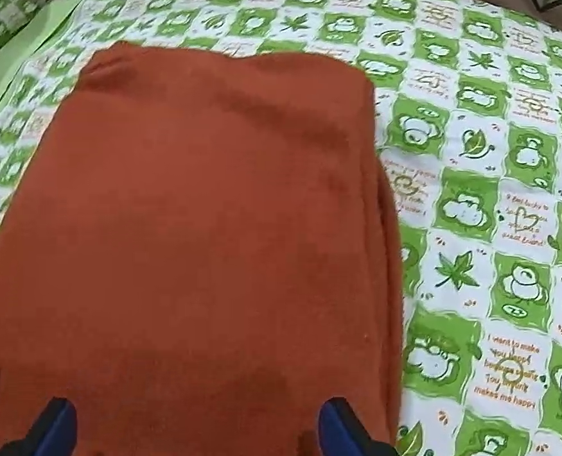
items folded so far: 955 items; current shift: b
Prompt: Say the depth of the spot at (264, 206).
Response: 17.0 centimeters

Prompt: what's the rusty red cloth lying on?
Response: it's on a green and white checked sheet printed with little cartoon animals, leaves and writing.

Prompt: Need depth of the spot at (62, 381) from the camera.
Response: 13.5 centimeters

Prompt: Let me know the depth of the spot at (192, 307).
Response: 14.7 centimeters

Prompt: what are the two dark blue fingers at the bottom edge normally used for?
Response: gripping and picking things up

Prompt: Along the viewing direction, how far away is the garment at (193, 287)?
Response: 15.1 centimeters

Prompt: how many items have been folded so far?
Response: 955 items

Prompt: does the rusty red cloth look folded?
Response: yes, it's folded over in layers.

